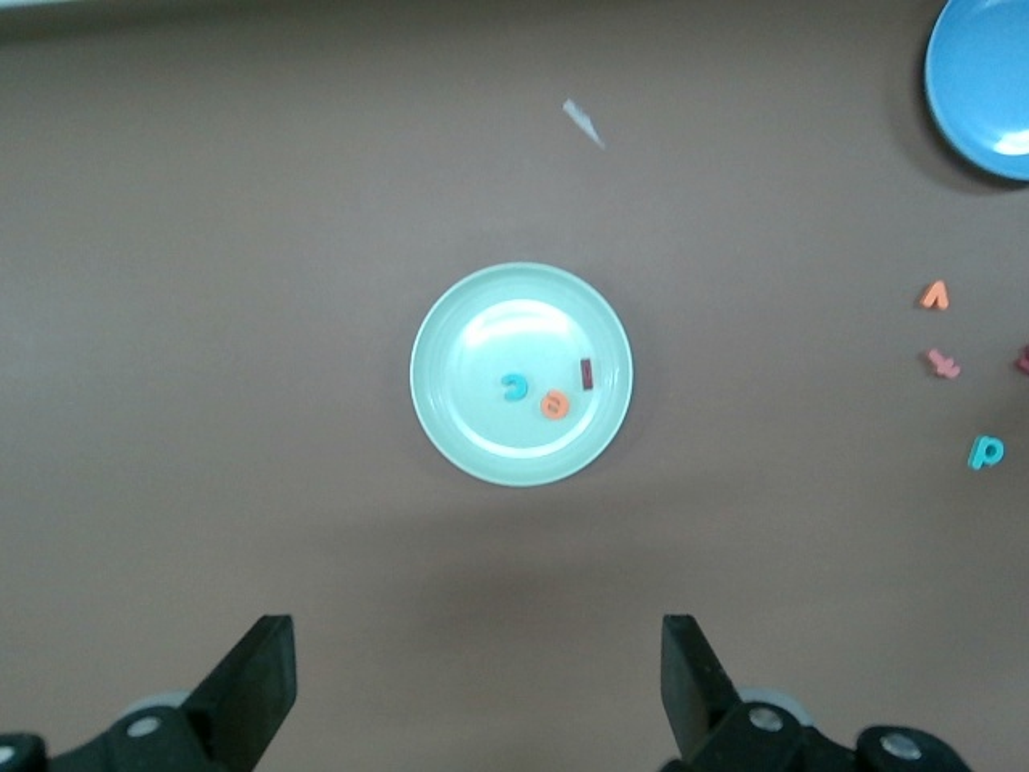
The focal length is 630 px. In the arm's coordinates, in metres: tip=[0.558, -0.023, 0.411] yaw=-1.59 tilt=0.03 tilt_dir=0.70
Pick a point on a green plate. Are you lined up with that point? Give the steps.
Green plate: at (520, 357)
Spot straight below the gripper: (517, 430)
Gap right in the picture: about 0.005 m
Gap up in the picture: about 0.066 m
Picture right, in the arm's axes = (cos(yaw), sin(yaw)) = (cos(-1.59), sin(-1.59)) = (-0.019, -1.000)
Picture up, in the arm's axes = (-sin(yaw), cos(yaw)) = (1.000, -0.019)
Move = gap right * picture right + gap up * picture up = 0.005 * (-0.019, -1.000) + 0.066 * (1.000, -0.019) = (0.066, -0.006) m
New position = tip + move = (0.558, -0.023) + (0.066, -0.006) = (0.624, -0.029) m
Length of the move = sqrt(0.066^2 + (-0.006)^2) = 0.066 m
Lined up (within 0.02 m)? 0.066 >= 0.02, so no
